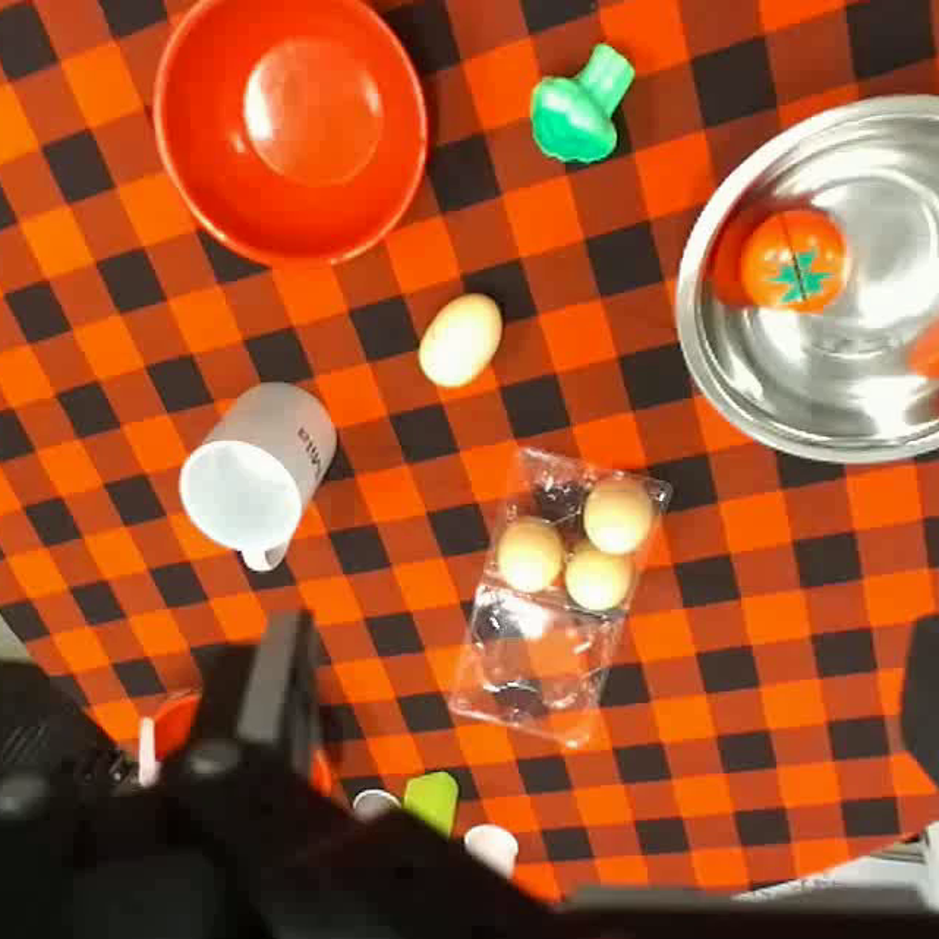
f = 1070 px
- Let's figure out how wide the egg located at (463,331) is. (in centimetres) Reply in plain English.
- Roughly 6.0 centimeters.
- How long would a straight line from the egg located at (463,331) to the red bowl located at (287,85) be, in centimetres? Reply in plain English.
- Roughly 18.3 centimeters in a straight line.
